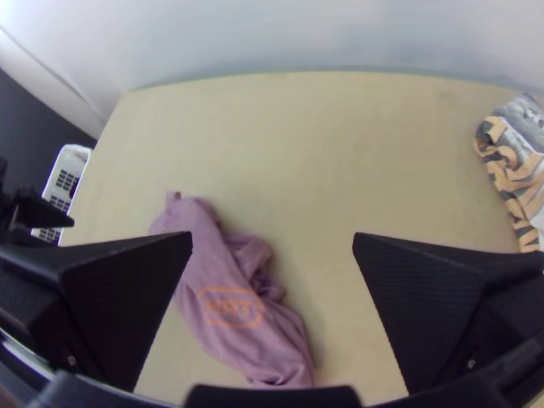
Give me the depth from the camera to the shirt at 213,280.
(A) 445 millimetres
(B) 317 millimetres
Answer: B
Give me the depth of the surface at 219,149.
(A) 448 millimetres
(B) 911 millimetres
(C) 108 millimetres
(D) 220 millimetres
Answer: A
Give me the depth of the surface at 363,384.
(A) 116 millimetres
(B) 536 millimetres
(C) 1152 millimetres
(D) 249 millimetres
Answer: D
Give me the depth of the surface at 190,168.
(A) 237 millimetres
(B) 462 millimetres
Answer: B
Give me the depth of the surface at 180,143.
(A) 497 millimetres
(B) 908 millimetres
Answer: A
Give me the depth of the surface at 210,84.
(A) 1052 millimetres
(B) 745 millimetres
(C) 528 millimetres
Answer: C
